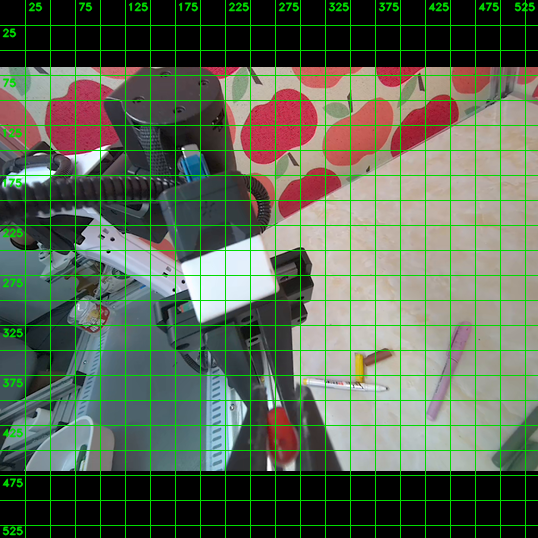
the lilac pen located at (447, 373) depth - 37.0 cm.
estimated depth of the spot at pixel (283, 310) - 16.5 cm.
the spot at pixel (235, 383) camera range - 15.5 cm.
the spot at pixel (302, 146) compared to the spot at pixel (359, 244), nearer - The spot at pixel (359, 244).
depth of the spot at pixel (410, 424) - 37.0 cm.
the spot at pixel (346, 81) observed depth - 56.8 cm.
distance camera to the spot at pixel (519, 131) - 52.0 cm.
